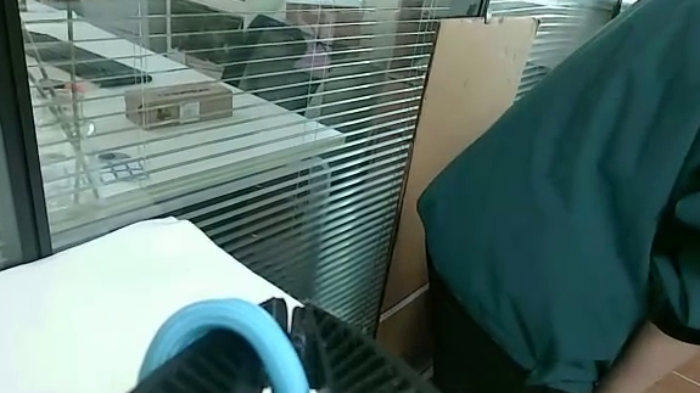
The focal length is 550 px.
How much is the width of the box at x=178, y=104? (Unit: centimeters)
~5.5 cm

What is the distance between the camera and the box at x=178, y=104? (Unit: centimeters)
~75.6 cm

